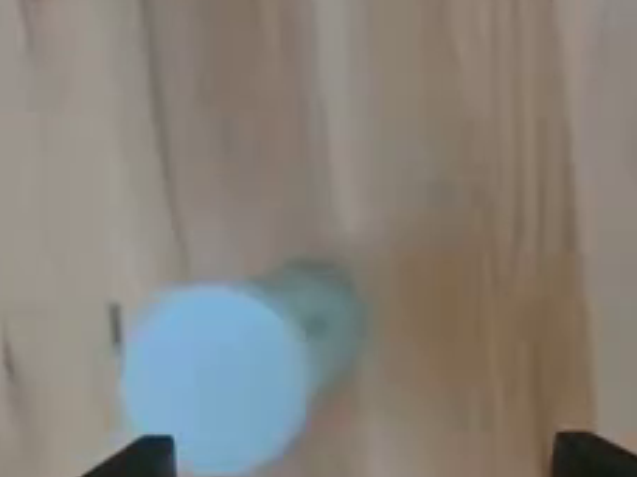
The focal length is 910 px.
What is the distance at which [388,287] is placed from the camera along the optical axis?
0.174 meters

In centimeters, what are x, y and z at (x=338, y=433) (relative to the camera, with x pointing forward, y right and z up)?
(17.7, 0.4, -3.9)

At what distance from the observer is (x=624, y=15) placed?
0.163 meters

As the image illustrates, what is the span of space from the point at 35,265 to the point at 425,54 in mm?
91

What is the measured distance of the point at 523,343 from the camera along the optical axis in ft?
0.553

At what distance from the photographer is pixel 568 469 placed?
99 millimetres

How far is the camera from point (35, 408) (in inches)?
7.56

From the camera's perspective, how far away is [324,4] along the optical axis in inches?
6.91

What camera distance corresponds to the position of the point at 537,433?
168 mm

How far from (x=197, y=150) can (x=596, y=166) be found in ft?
0.248

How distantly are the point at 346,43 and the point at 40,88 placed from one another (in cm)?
6.5

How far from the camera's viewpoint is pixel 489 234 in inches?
6.68

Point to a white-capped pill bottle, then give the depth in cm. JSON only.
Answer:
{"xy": [217, 380], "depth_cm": 11.5}

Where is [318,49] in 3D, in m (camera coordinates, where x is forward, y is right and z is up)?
(0.176, 0.000, 0.036)

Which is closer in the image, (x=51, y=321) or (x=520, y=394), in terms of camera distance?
(x=520, y=394)

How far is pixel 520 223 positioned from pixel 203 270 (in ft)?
0.205

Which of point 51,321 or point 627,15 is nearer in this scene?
point 627,15
